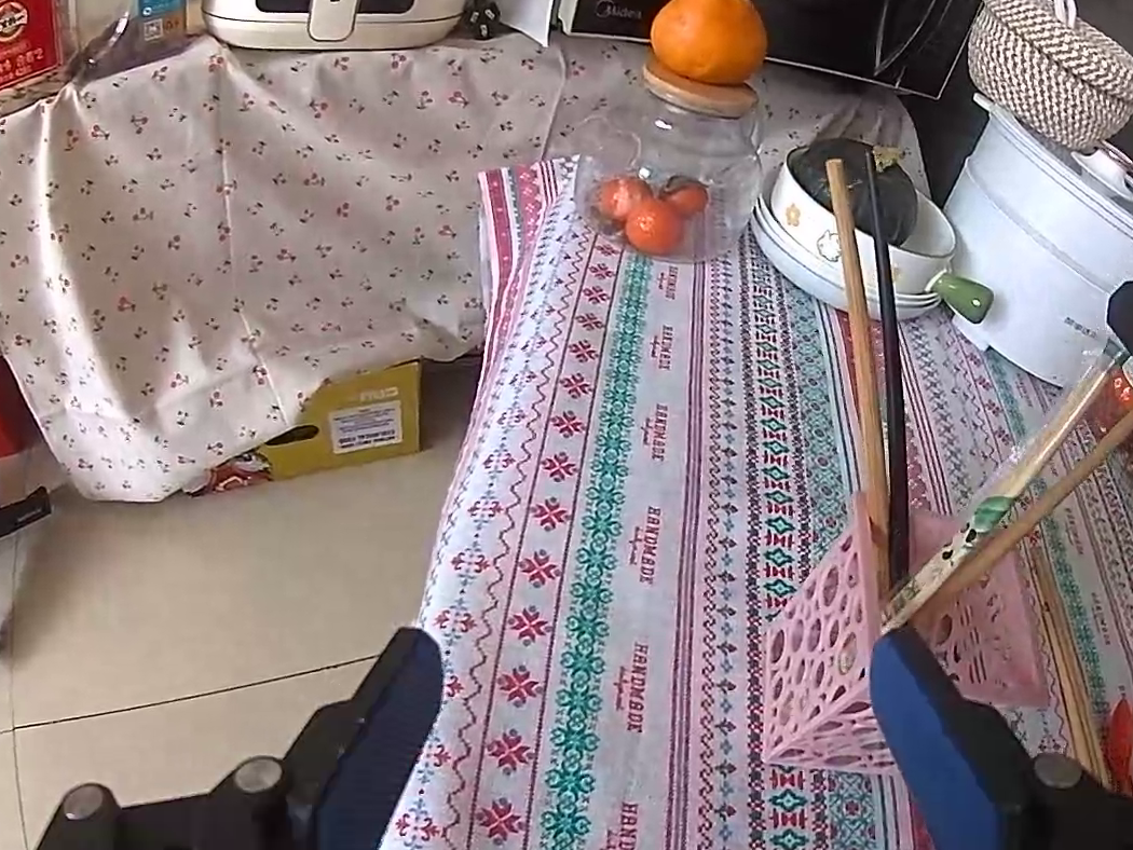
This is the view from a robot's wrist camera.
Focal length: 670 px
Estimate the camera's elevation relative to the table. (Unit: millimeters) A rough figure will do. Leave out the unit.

253

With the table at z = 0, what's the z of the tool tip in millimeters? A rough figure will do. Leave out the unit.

134

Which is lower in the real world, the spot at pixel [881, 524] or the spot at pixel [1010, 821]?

spot at pixel [881, 524]

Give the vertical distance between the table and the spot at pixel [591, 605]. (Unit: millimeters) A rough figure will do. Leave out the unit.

0

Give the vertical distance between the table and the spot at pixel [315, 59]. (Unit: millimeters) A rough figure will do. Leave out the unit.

87

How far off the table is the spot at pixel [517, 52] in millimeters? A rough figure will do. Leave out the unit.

87

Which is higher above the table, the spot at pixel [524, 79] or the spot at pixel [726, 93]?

spot at pixel [726, 93]

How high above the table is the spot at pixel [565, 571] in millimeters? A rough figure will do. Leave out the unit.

0

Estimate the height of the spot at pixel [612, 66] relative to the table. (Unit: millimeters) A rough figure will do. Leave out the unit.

82

